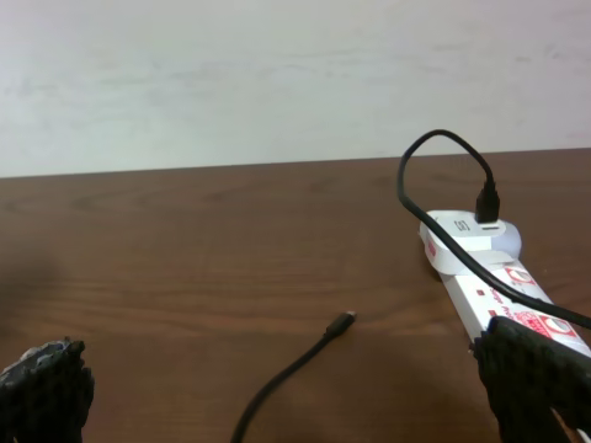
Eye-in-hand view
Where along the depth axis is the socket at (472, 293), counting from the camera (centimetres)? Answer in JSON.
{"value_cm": 31.2}
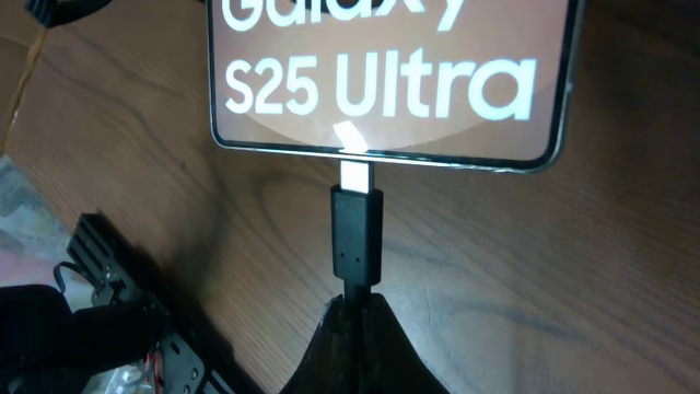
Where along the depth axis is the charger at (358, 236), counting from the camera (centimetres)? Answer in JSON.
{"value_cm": 8.8}
